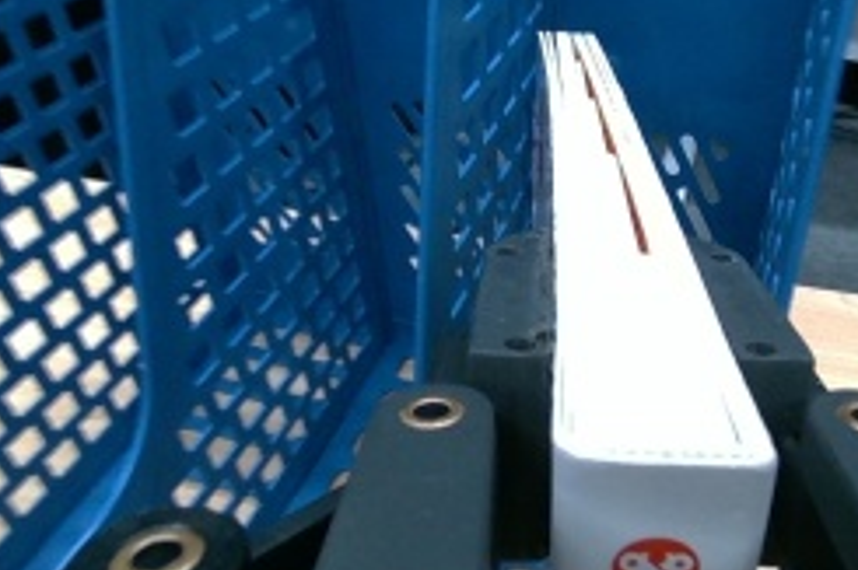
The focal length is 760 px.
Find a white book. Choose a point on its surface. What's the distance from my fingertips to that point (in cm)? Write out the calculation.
Where the fingertips would meet: pixel (605, 316), depth ≈ 11.2 cm
White book: pixel (639, 361), depth ≈ 7.6 cm
Ahead = object depth - fingertip depth = 7.6 - 11.2 = -3.6 cm
Right of the fingertips ≈ 0.1 cm
Down from the fingertips ≈ 0.2 cm
Straight-line distance = sqrt(ahead^2 + right^2 + down^2) = sqrt((-3.6)^2 + 0.1^2 + 0.2^2) = 3.6 cm
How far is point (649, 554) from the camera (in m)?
0.07
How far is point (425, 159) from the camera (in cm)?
17.2
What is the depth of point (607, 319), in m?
0.08
